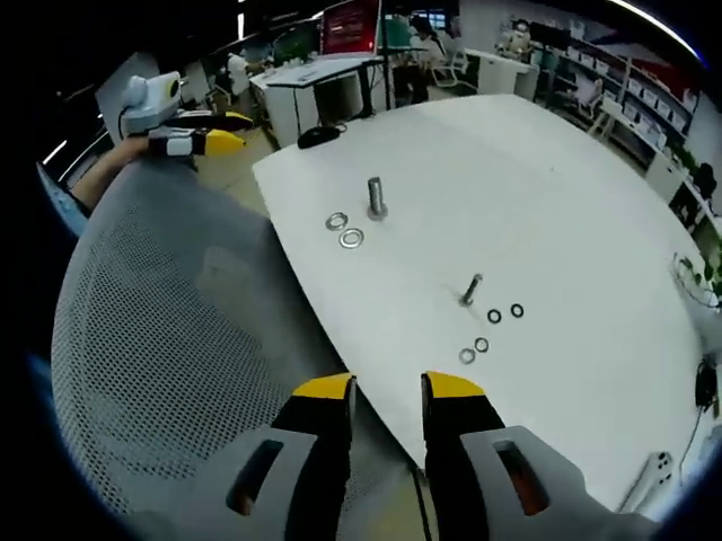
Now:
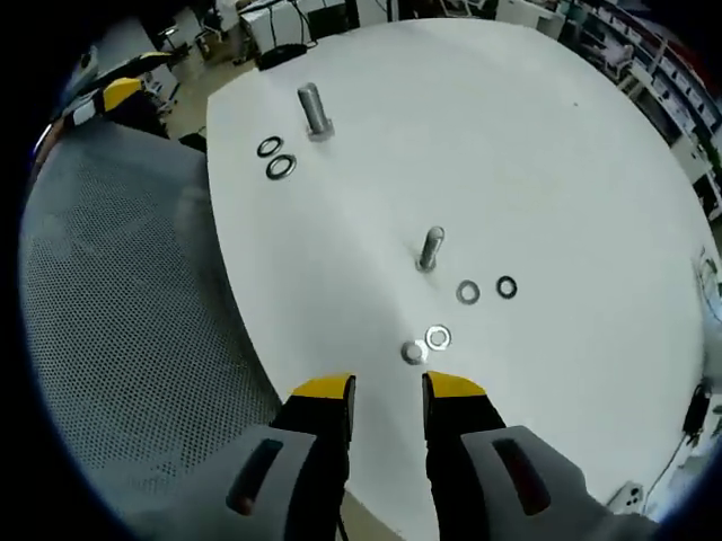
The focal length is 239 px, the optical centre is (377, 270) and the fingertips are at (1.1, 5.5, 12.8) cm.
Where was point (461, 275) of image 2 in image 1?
[490, 306]
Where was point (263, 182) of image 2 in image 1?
[338, 249]
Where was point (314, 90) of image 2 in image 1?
[378, 183]
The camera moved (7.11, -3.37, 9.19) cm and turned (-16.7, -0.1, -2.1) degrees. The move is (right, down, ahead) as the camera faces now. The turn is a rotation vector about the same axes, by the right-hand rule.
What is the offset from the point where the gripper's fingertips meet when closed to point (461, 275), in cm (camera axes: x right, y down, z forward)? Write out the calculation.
Match in image 1: (490, 306)
Lens distortion: too large to triangulate
Depth by eye ≈ 18.4 cm
Right of the camera ≈ 6.8 cm
Down from the camera ≈ 0.4 cm
Offset = (right, down, depth) − fingertips = (6.8, 0.4, 18.4) − (1.1, 5.5, 12.8) = (5.7, -5.1, 5.6) cm
Between the fingers? no
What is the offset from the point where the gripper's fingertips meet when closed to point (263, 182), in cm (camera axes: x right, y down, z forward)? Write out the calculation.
Match in image 1: (338, 249)
Lens distortion: too large to triangulate
Depth by eye ≈ 22.7 cm
Right of the camera ≈ -12.5 cm
Down from the camera ≈ -9.7 cm
Offset = (right, down, depth) − fingertips = (-12.5, -9.7, 22.7) − (1.1, 5.5, 12.8) = (-13.6, -15.2, 9.9) cm
Between the fingers? no
